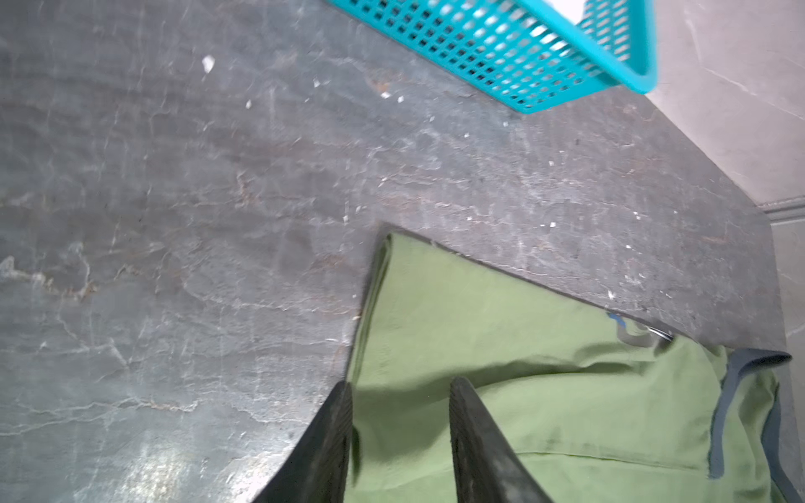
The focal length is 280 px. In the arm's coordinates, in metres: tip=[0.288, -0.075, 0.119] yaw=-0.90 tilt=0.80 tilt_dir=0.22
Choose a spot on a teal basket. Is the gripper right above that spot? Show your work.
Teal basket: pixel (538, 61)
Spot straight below the gripper: (331, 358)
Offset right in the picture ~ 0.154 m
Offset up in the picture ~ 0.228 m
Picture right, in the arm's axes = (cos(yaw), sin(yaw)) = (cos(-0.90), sin(-0.90)) = (0.622, -0.783)
Picture up, in the arm's axes = (-sin(yaw), cos(yaw)) = (0.783, 0.622)
Move = offset right * picture right + offset up * picture up = 0.154 * (0.622, -0.783) + 0.228 * (0.783, 0.622) = (0.274, 0.021) m
Goal = tip + move = (0.288, -0.075) + (0.274, 0.021) = (0.562, -0.054) m
Length of the move = sqrt(0.274**2 + 0.021**2) = 0.275 m
Lined up (within 0.02 m)? 0.275 >= 0.02, so no
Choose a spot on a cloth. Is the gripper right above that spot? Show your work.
Cloth: pixel (602, 402)
Spot straight below the gripper: (331, 358)
Offset right in the picture ~ 0.285 m
Offset up in the picture ~ -0.059 m
Picture right, in the arm's axes = (cos(yaw), sin(yaw)) = (cos(-0.90), sin(-0.90)) = (0.622, -0.783)
Picture up, in the arm's axes = (-sin(yaw), cos(yaw)) = (0.783, 0.622)
Move = offset right * picture right + offset up * picture up = 0.285 * (0.622, -0.783) + (-0.059) * (0.783, 0.622) = (0.131, -0.260) m
Goal = tip + move = (0.288, -0.075) + (0.131, -0.260) = (0.419, -0.335) m
Length of the move = sqrt(0.131**2 + (-0.260)**2) = 0.291 m
Lined up (within 0.02 m)? 0.291 >= 0.02, so no
